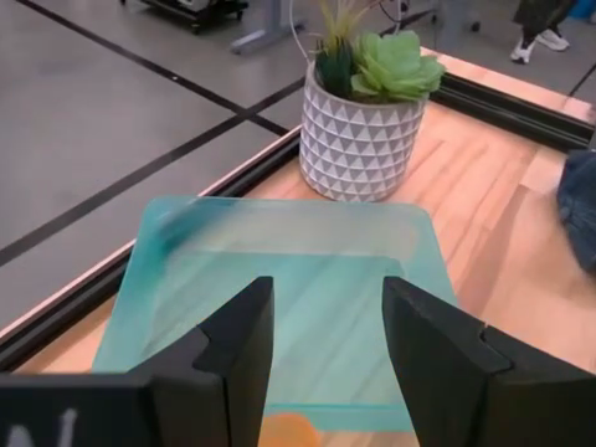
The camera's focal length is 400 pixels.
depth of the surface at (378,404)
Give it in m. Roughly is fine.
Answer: 0.31 m
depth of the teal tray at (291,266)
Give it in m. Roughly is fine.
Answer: 0.40 m
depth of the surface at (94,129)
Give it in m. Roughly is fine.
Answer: 2.01 m
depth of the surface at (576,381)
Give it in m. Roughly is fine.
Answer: 0.04 m
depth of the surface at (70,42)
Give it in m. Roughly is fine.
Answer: 2.66 m
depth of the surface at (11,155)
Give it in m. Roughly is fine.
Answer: 1.81 m
